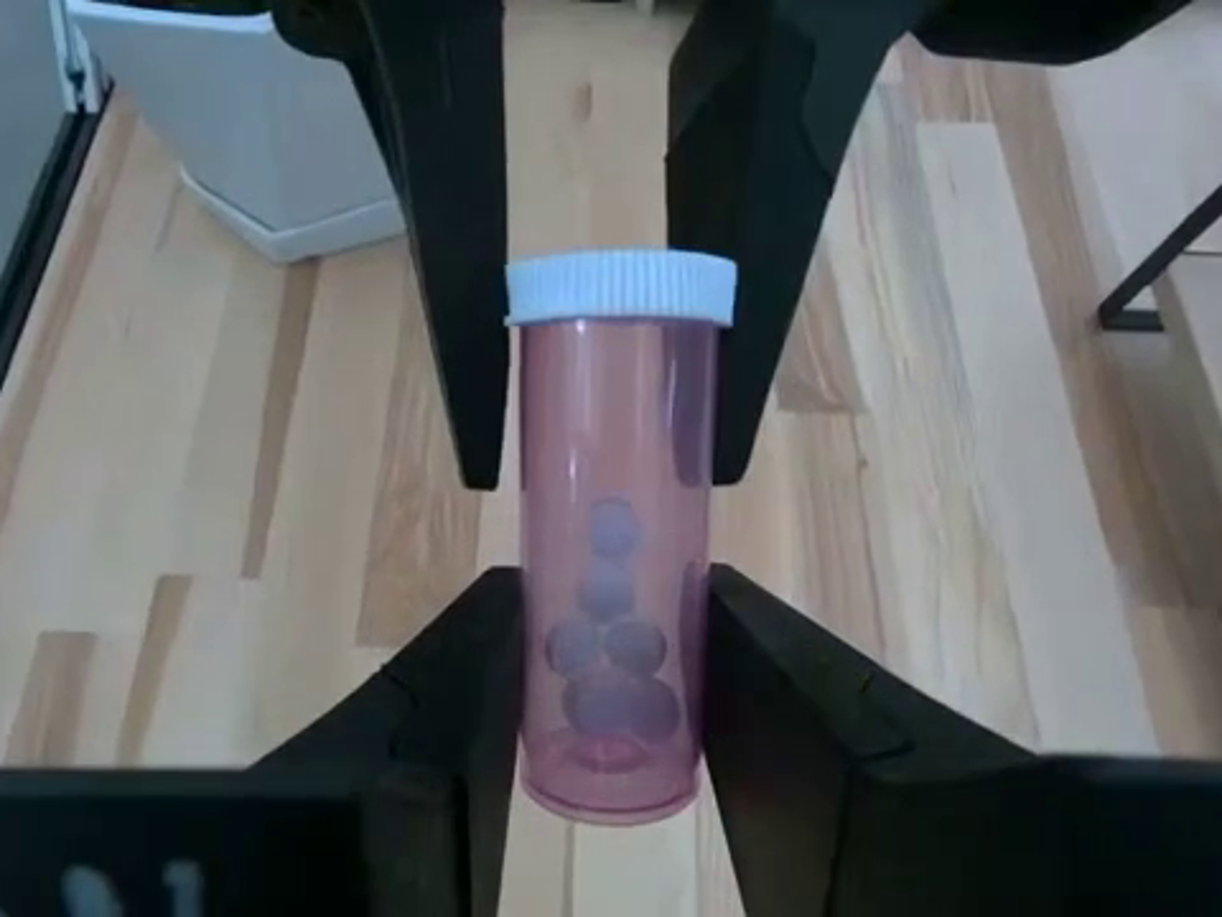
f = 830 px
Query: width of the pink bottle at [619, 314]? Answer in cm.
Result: about 2.0 cm
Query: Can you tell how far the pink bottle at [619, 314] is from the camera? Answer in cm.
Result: about 8.5 cm
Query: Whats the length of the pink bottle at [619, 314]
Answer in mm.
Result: about 62 mm
